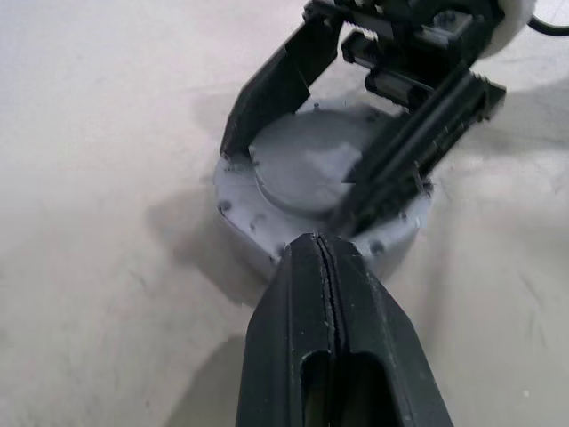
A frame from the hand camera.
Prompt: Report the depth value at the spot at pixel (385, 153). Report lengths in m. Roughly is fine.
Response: About 0.12 m.

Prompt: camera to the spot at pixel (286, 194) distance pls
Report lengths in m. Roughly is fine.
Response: About 0.14 m.

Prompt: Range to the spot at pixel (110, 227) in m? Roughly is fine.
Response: About 0.19 m.

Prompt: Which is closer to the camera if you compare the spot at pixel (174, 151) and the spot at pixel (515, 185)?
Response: The spot at pixel (515, 185).

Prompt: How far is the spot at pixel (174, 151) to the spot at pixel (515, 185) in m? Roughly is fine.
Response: About 0.20 m.

